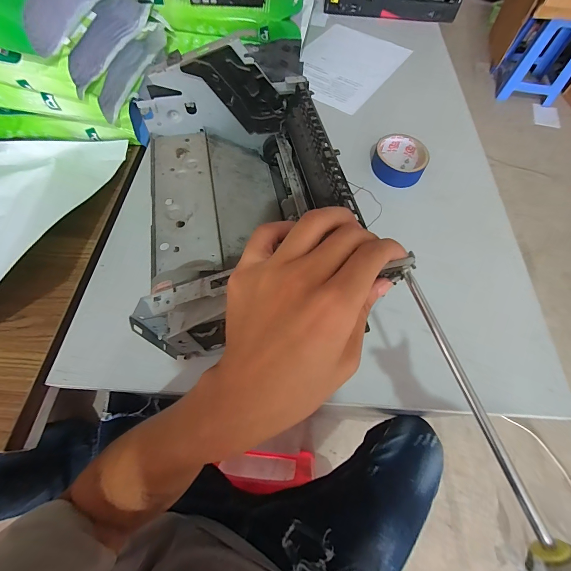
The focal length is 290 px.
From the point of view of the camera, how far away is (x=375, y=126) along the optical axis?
1.763 feet

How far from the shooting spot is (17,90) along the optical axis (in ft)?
1.369

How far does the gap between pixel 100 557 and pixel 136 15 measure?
0.733m

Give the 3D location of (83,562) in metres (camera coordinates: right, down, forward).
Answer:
(-0.141, 0.193, 0.219)

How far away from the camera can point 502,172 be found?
5.230 ft

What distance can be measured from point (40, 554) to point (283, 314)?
0.242m

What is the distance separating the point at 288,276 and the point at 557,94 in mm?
2783

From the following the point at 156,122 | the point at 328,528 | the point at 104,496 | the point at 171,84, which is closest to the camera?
the point at 104,496

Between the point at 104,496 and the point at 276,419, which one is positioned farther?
the point at 104,496

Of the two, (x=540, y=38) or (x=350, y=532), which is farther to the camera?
(x=540, y=38)

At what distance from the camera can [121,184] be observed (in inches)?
18.53

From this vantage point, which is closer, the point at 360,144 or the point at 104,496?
the point at 104,496

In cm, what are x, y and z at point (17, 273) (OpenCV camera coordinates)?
(-33.5, -1.7, 37.5)

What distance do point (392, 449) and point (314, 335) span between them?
51.2 cm

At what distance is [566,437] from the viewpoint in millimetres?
1034

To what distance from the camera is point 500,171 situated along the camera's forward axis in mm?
1599

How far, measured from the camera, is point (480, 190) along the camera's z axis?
457mm

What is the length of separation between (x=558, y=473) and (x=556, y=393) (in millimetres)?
999

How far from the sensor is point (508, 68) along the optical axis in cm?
194.7

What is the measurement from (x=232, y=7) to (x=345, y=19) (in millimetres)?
378

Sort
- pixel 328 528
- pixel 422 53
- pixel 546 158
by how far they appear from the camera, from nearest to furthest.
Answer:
pixel 328 528 < pixel 422 53 < pixel 546 158

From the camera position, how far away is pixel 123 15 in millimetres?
477

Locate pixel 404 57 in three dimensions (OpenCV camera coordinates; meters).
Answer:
(0.272, -0.521, 0.634)
